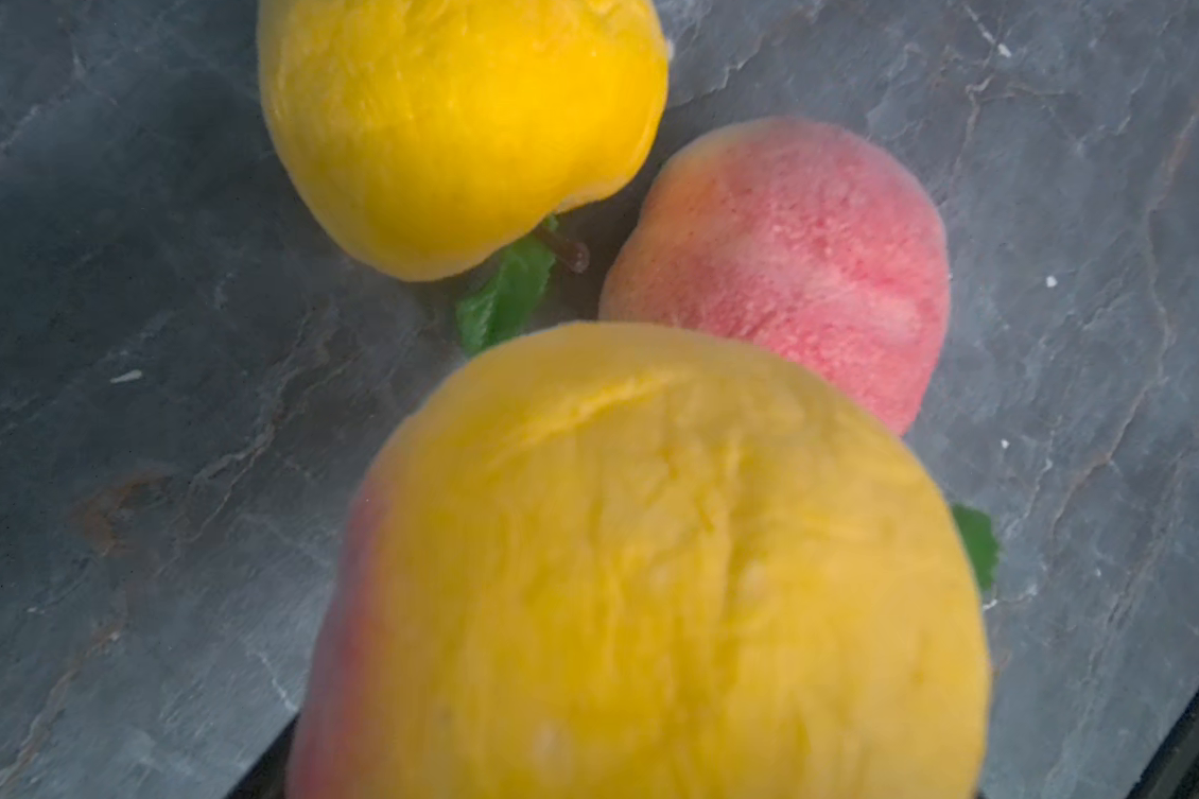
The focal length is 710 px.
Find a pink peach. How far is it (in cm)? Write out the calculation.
Location: (787, 242)
Opposite edges: (648, 196), (948, 310)
Size in pixels = sqrt((948 - 648)^2 + (310 - 196)^2) = 321 px
True size ≈ 6.6 cm
Depth = focal length * true size / size in pixels = 710 * 6.6 / 321 = 14.6 cm
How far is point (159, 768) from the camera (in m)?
0.15
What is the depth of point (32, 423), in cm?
14.7
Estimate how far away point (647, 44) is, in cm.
13.3
